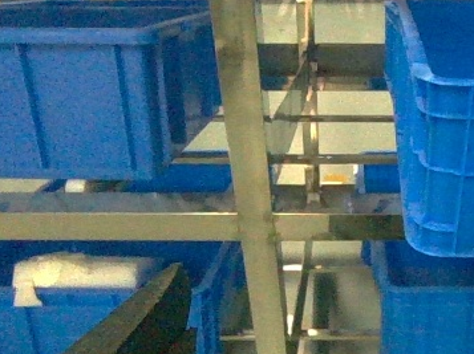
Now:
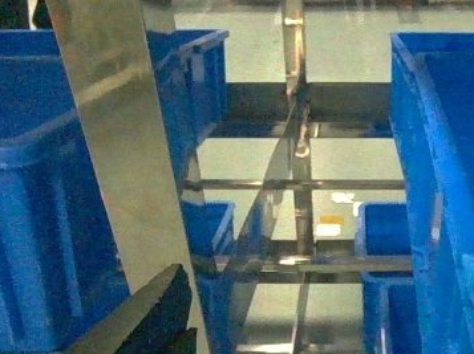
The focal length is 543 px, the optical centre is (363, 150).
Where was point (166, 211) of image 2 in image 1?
[251, 47]
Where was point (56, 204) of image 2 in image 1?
[159, 78]
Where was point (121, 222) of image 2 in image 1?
[221, 56]
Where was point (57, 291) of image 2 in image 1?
[158, 137]
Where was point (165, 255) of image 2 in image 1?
[244, 79]
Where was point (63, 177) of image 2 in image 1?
[164, 59]
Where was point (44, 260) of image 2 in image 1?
[152, 113]
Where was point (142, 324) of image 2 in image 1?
on the gripper
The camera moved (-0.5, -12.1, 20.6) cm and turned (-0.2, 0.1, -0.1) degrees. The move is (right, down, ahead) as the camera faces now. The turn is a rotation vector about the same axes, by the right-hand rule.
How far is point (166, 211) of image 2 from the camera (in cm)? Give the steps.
Same point in image 1: (251, 47)
Lens distortion: small
Without the rotation = (251, 47) rotated by (0.2, -0.1, 0.1) degrees = (250, 45)
Shift in y = 45 - 211 = -166 px
Pixels from centre = 45 - 150 = -105 px
Depth = (focal length * move down - pixels from centre * move ahead) / shift = (543 * (-12.1) - (-105) * 20.6) / (-166) = (-6570.3 - (-2163)) / (-166) = -4407.3 / (-166) = 26.6 cm
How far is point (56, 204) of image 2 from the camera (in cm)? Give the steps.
Same point in image 1: (159, 78)
Lens distortion: small
Without the rotation = (159, 78) rotated by (0.2, -0.1, 0.1) degrees = (158, 76)
Shift in y = 76 - 204 = -128 px
Pixels from centre = 76 - 150 = -74 px
Depth = (focal length * move down - pixels from centre * move ahead) / shift = (543 * (-12.1) - (-74) * 20.6) / (-128) = (-6570.3 - (-1524.4)) / (-128) = -5045.9 / (-128) = 39.4 cm
